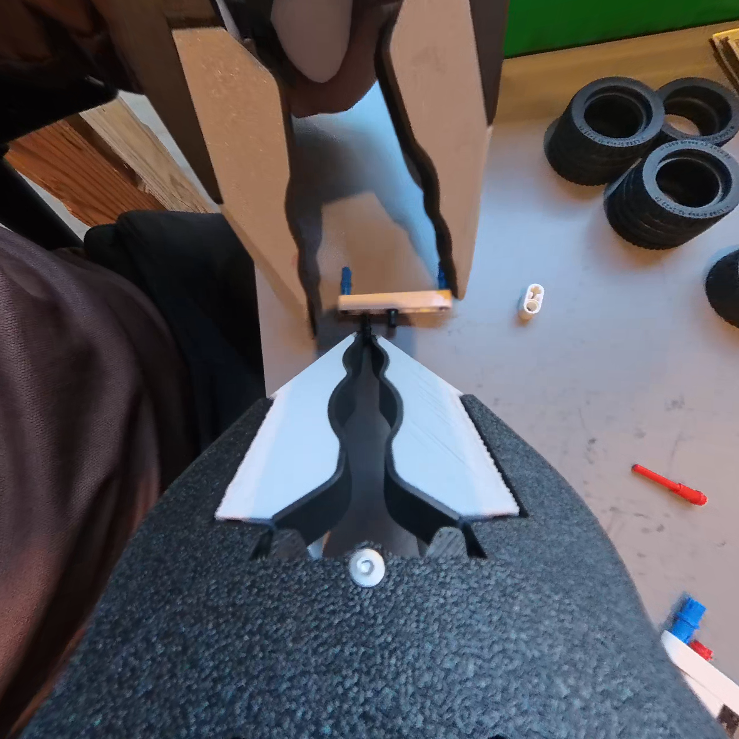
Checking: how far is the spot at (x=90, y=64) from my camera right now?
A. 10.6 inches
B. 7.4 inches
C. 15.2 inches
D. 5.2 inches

B

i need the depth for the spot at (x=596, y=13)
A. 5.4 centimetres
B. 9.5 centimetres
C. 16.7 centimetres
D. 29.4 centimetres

C

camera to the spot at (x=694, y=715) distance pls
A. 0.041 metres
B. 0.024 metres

A

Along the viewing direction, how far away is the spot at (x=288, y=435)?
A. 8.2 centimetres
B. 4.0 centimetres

A

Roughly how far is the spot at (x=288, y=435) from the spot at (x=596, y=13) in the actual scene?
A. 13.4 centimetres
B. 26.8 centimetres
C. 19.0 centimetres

B

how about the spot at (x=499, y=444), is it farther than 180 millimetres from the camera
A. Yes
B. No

B

